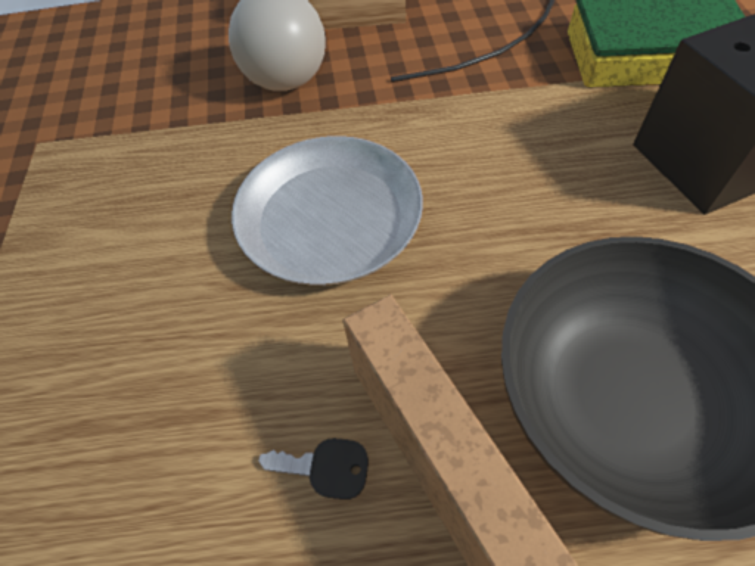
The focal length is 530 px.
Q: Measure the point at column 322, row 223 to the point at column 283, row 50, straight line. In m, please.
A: 0.104
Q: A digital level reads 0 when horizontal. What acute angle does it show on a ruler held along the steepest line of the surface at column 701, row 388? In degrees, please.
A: 0
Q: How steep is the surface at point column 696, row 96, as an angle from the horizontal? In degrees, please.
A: 90
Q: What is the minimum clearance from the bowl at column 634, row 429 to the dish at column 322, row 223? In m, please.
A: 0.060
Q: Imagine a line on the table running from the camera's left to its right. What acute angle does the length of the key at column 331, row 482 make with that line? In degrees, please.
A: 8
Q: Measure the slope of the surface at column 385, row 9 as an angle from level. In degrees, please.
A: 90
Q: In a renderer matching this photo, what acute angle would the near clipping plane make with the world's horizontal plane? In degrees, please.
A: 32
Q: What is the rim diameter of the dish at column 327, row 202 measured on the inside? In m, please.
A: 0.093
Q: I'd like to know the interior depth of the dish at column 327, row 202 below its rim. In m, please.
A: 0.011
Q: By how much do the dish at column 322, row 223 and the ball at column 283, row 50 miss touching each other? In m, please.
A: 0.048
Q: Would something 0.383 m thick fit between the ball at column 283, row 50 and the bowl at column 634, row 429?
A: Nope
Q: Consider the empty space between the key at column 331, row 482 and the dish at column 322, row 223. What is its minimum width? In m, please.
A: 0.068
